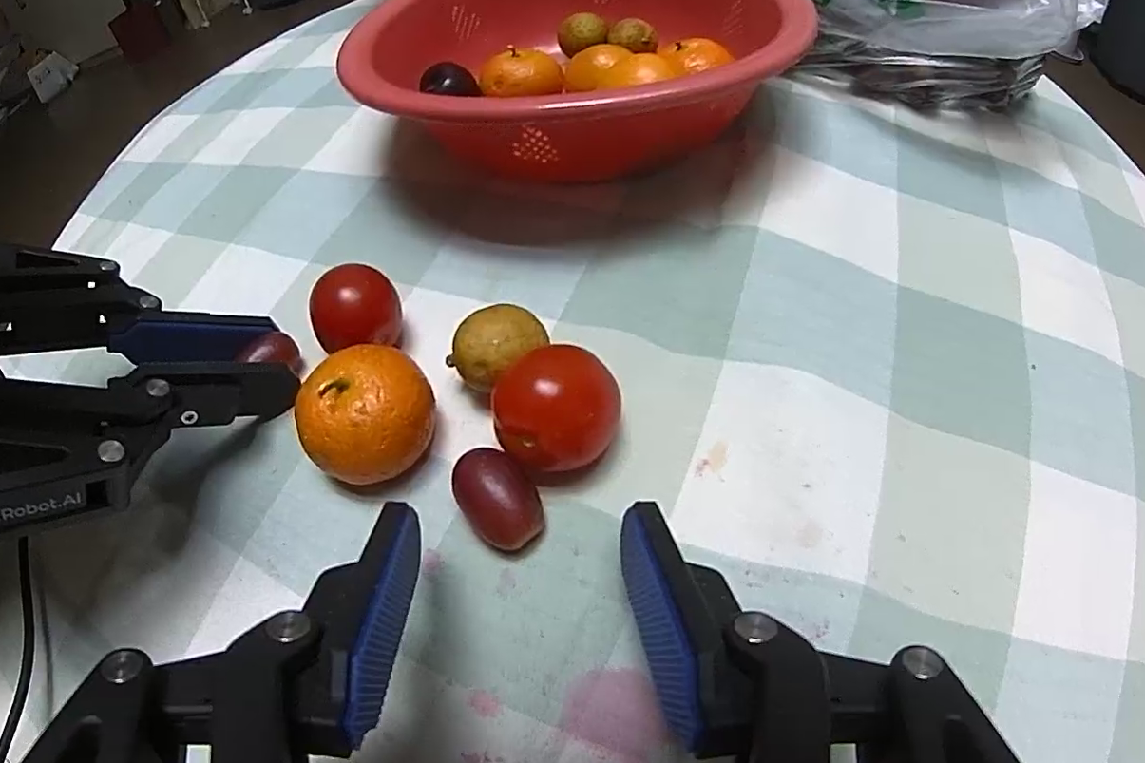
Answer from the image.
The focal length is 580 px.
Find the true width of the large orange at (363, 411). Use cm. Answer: Maybe 3.8 cm.
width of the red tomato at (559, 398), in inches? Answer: It measures about 1.2 in.
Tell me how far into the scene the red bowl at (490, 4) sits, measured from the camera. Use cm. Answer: About 26.5 cm from the camera.
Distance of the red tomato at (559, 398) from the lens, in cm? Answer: Roughly 13.3 cm.
